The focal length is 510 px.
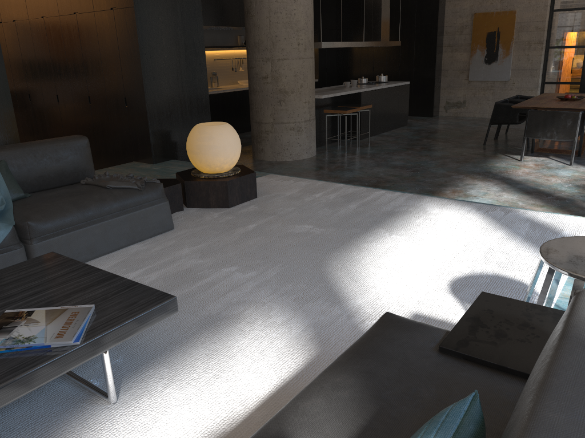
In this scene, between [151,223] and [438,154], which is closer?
[151,223]

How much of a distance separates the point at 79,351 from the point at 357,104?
8.20m

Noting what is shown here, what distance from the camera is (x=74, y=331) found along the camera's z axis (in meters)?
1.70

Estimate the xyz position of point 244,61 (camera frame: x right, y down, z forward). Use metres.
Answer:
(-1.15, -3.78, 12.18)

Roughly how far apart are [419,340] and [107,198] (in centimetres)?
240

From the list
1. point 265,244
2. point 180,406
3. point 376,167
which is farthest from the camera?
point 376,167

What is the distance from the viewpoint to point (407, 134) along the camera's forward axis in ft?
33.2

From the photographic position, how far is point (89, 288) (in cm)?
207

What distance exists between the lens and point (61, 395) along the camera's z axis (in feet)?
6.24

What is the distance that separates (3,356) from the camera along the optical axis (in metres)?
1.62

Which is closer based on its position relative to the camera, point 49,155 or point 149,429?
point 149,429

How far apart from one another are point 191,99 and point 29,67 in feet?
8.30

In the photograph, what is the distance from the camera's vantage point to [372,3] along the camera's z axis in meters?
10.2

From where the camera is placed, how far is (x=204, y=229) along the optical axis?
3670 millimetres

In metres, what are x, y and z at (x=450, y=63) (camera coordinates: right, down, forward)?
(3.82, -3.77, 12.26)

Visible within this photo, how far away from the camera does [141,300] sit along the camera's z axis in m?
1.95

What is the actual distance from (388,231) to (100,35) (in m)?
4.36

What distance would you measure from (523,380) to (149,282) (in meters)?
2.06

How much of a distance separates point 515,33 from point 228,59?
645cm

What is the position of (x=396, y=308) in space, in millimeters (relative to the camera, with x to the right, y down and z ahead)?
(506, 436, 2472)

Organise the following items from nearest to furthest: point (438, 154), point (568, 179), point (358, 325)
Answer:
point (358, 325) < point (568, 179) < point (438, 154)

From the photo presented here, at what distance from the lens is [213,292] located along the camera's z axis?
270 cm

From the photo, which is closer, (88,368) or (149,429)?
(149,429)
